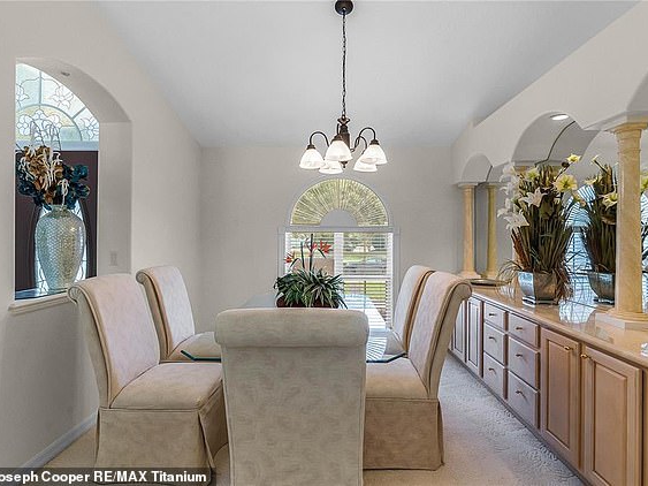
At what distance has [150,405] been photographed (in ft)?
7.58

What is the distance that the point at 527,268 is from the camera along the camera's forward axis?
325 centimetres

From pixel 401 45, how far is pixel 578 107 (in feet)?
4.92

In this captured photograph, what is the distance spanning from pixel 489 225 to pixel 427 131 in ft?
4.13

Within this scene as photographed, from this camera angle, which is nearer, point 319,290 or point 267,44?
point 319,290

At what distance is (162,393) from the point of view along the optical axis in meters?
2.35

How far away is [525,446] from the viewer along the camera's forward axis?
2.80 m

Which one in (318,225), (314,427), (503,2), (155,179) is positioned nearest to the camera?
(314,427)

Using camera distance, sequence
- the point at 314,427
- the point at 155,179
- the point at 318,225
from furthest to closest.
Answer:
1. the point at 318,225
2. the point at 155,179
3. the point at 314,427

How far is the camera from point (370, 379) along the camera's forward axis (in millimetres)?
2506

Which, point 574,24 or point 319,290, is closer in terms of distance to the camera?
point 319,290

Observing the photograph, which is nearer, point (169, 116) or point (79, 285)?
point (79, 285)

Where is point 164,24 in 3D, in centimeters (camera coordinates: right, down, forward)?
(-118, -161, 338)

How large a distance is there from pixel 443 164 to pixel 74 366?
426 cm

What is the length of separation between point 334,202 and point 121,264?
8.58ft

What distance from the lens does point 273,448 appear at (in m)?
2.03

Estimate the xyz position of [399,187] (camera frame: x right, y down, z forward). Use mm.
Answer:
(907, -666, 5378)

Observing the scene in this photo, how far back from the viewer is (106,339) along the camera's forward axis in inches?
91.4

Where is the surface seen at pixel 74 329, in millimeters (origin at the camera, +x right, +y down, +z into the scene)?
(-1606, 559, 2956)

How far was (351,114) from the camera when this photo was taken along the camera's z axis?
4.67 metres

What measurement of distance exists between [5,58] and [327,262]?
3690 mm

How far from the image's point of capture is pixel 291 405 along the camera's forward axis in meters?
1.98

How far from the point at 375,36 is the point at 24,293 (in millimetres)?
3019
